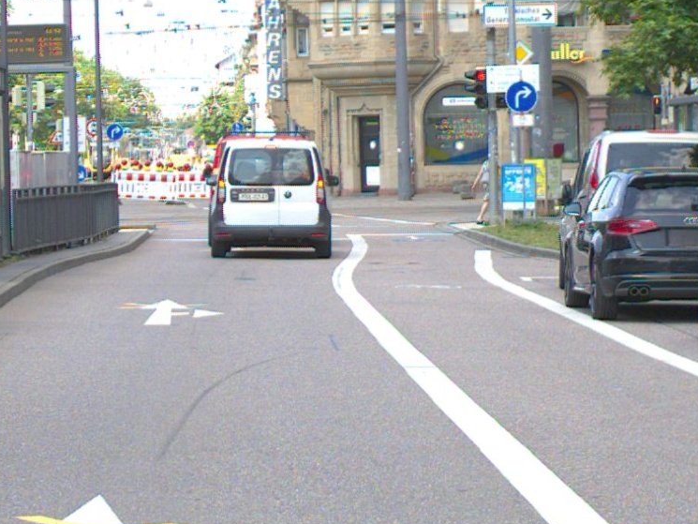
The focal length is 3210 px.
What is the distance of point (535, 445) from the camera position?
16823 mm

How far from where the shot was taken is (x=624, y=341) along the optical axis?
1047 inches

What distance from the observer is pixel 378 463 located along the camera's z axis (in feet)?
52.3

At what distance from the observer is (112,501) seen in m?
14.1

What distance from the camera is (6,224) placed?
37508 millimetres

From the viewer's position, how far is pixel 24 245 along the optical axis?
133ft

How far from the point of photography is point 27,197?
41332 mm

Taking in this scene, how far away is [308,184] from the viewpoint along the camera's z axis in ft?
158
